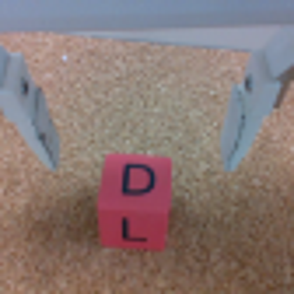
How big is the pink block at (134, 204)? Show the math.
True size ≈ 4.6 cm
Opposite edges: (134, 155), (134, 246)
Size in pixels = 246 - 155 = 91 px
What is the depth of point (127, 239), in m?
0.185
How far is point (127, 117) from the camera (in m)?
0.261
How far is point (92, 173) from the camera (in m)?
0.225
